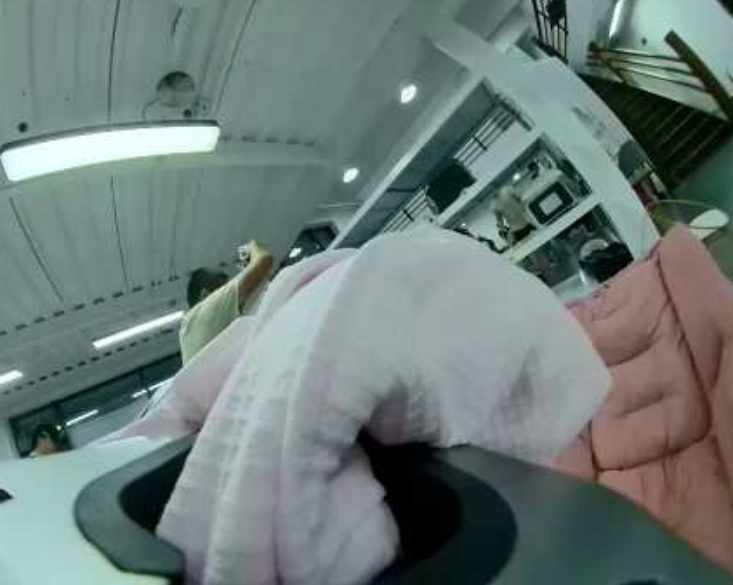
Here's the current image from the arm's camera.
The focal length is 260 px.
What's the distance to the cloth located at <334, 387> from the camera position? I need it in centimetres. 6.8 centimetres
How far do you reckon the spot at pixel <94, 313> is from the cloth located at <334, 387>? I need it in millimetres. 3436 millimetres
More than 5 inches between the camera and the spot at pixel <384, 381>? no
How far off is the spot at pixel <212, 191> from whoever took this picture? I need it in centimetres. 196.8 centimetres
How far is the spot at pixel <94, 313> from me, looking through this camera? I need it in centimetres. 189.3 centimetres
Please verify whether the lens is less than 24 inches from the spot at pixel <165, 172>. no
